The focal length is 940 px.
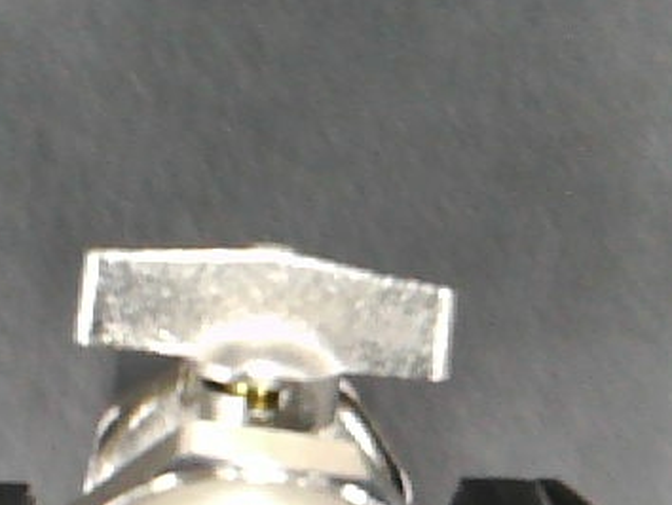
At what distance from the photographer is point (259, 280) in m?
0.12

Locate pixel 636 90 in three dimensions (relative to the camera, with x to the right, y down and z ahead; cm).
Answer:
(5.5, -3.0, 18.2)

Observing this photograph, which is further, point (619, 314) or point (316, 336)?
point (619, 314)

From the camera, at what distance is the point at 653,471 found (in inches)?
7.48

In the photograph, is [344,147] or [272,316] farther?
[344,147]

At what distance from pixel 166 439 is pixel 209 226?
0.255ft

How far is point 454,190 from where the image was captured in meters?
0.18

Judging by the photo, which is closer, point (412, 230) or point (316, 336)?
point (316, 336)

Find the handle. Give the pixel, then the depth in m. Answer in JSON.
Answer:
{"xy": [266, 316], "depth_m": 0.124}

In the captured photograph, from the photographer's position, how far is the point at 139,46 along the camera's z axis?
174 millimetres

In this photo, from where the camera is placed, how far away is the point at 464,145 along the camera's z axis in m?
0.18

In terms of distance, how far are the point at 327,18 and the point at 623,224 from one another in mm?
68

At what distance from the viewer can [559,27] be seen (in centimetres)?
17.9

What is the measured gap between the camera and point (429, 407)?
0.607 feet

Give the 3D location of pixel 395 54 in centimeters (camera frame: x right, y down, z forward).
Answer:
(1.1, -3.6, 17.7)

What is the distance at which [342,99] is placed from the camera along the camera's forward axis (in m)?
0.18

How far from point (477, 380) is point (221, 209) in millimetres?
60

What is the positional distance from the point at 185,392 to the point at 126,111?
0.236ft
